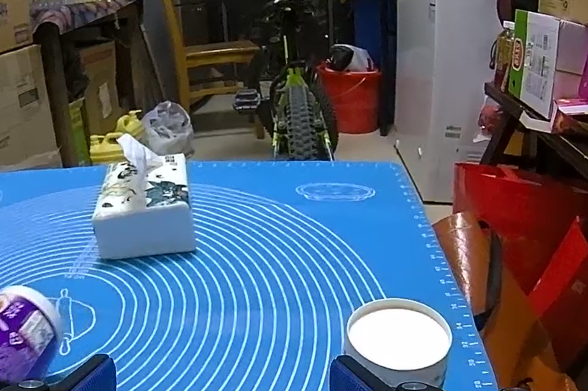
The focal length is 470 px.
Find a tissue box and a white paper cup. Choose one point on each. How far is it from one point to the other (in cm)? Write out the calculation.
Tissue box: pixel (136, 222), depth ≈ 40.1 cm
White paper cup: pixel (402, 340), depth ≈ 19.7 cm
Difference in the image plane ≈ 17.4 cm
Depth difference = 40.1 - 19.7 = 20.4 cm
Straight-line distance = √(difference in the image plane² + depth difference²) = √(17.4² + 20.4²) = 26.8 cm
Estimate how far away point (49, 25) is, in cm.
112.5
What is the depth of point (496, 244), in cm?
60.2
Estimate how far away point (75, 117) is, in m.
1.42
